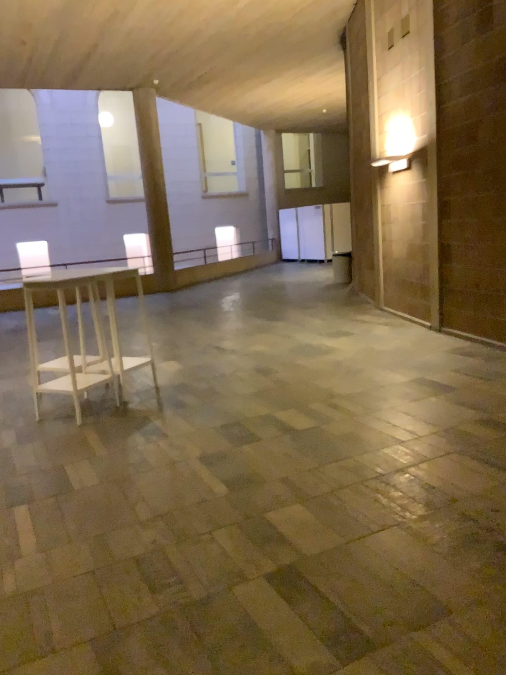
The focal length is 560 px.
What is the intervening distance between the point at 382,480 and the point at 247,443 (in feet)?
3.38

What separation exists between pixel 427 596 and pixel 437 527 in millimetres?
520

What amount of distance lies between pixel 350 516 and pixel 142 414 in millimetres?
2287

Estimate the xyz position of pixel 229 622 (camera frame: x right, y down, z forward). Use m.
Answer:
(-0.09, 1.10, 2.13)

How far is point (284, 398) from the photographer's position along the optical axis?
15.6 ft

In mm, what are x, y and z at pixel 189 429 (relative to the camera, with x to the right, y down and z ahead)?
(-461, 740, 4195)

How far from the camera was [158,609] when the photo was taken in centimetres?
224

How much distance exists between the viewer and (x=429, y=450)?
350 centimetres

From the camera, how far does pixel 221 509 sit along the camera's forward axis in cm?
299

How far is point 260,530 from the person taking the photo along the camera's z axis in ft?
9.03

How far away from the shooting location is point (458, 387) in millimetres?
4656

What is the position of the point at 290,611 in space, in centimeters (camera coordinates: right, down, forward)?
(15, 108, 216)

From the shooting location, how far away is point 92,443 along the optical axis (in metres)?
4.06

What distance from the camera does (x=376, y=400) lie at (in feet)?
14.8

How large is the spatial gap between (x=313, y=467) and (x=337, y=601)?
1.24 metres

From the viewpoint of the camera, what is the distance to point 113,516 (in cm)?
299

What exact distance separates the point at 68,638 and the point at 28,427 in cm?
263

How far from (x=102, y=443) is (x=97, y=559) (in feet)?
4.93
